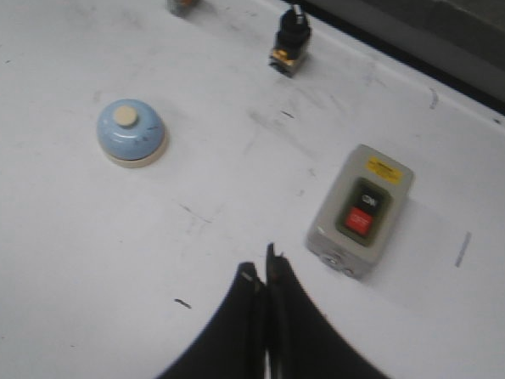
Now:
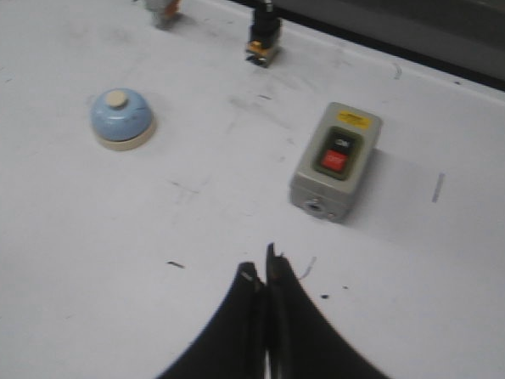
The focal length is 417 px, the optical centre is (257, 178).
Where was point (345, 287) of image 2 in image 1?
hidden
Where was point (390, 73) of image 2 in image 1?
[426, 100]
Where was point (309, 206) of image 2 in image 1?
[326, 258]
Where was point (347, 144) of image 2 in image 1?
[375, 203]
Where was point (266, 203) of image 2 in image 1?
[279, 245]
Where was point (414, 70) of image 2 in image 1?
[451, 99]
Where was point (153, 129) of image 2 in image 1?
[165, 146]
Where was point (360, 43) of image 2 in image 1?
[397, 58]
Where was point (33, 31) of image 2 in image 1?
[32, 2]
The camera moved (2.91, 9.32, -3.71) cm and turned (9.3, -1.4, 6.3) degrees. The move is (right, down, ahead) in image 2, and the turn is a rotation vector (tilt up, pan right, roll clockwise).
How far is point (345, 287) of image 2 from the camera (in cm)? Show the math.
Same point in image 1: hidden, so can't triangulate
Depth: about 35.6 cm
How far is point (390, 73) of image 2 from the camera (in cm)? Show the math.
Same point in image 1: (426, 100)
Lens distortion: small
With the camera's turn undone = (426, 100) rotated by (-9.3, 1.4, -6.3) degrees = (429, 150)
Shift in y = 150 - 73 = 77 px
Pixels from centre = 150 - 178 = -28 px
Depth = (focal length * move down - pixels from centre * move ahead) / shift = (417 * 9.32 - (-28) * (-3.71)) / 77 = (3886.44 - 103.88) / 77 = 3782.56 / 77 = 49.1 cm
